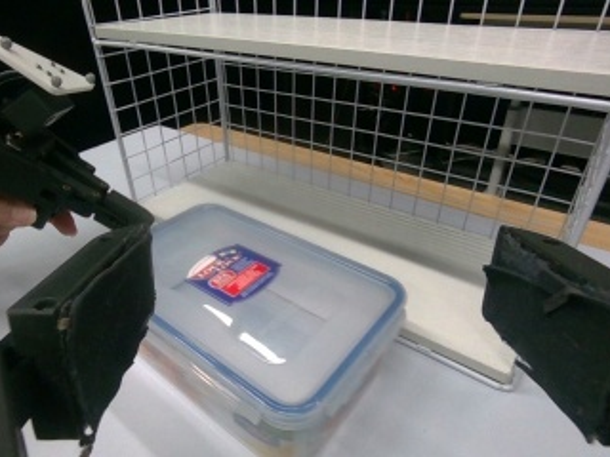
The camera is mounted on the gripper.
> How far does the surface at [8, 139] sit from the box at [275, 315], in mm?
~208 mm
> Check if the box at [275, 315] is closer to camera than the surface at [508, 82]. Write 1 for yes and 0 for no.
0
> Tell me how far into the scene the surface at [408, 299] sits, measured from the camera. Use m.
Roughly 0.336 m.
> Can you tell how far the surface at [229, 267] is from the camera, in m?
Roughly 0.276 m from the viewpoint.
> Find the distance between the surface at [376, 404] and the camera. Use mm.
About 270 mm from the camera.
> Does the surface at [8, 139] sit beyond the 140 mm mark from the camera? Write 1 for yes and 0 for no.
1
